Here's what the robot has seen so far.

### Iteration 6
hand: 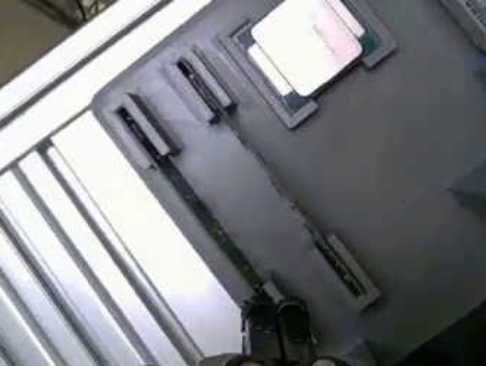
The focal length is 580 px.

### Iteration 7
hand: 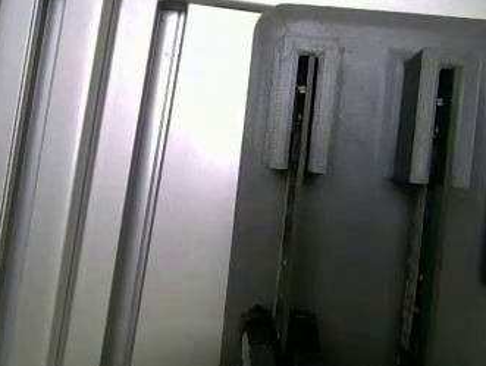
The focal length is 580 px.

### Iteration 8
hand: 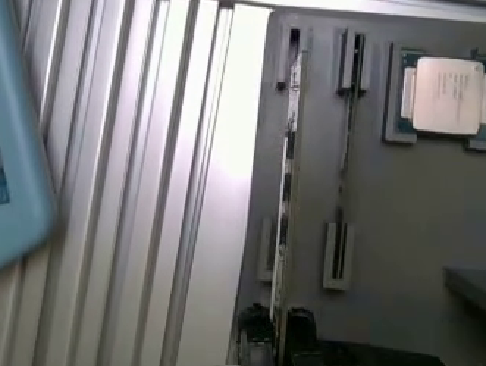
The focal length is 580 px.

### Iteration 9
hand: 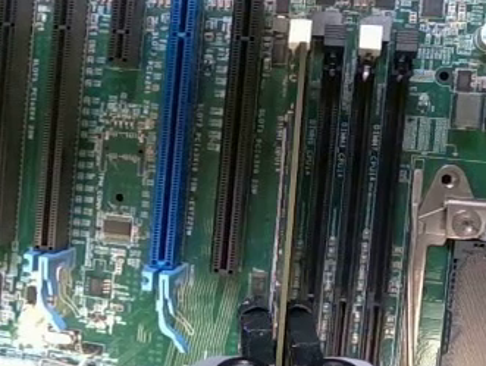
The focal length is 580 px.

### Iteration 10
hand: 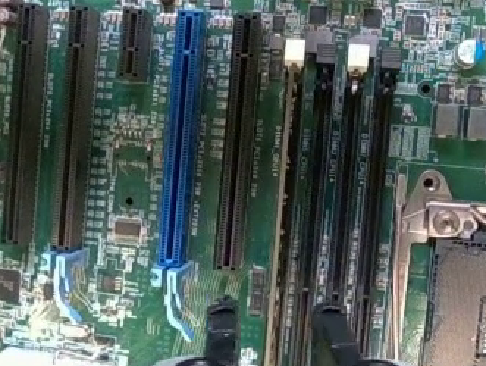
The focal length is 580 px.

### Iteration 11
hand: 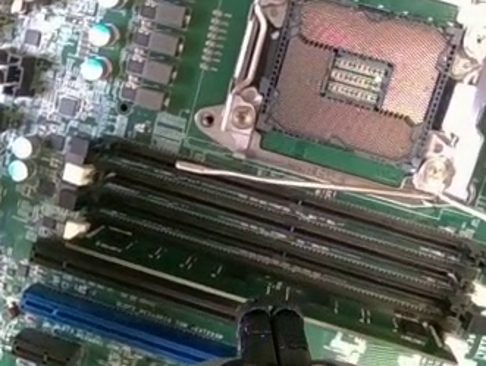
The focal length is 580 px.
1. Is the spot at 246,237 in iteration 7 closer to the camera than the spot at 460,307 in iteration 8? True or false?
True
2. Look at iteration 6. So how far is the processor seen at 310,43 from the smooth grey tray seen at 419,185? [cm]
8.6 cm
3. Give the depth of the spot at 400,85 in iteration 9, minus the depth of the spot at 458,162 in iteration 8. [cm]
-16.2 cm
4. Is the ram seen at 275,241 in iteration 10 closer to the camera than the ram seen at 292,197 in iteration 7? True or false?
False
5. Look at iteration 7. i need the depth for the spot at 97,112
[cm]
18.4 cm
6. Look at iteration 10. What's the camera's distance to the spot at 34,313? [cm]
22.2 cm
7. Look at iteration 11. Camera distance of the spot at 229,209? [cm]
21.3 cm
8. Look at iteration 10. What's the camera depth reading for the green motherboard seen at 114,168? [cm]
21.5 cm
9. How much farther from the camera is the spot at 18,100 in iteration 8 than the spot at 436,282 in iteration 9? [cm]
13.2 cm
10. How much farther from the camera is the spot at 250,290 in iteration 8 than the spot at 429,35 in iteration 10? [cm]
14.8 cm
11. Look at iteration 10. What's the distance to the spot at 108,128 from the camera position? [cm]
21.4 cm
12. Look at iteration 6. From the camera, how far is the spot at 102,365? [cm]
29.7 cm
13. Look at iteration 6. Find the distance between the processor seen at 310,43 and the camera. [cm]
26.9 cm
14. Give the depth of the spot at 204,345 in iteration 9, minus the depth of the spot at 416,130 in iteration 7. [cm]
4.1 cm
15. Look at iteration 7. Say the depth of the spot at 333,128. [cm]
17.2 cm
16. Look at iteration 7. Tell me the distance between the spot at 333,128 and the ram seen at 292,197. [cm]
2.5 cm
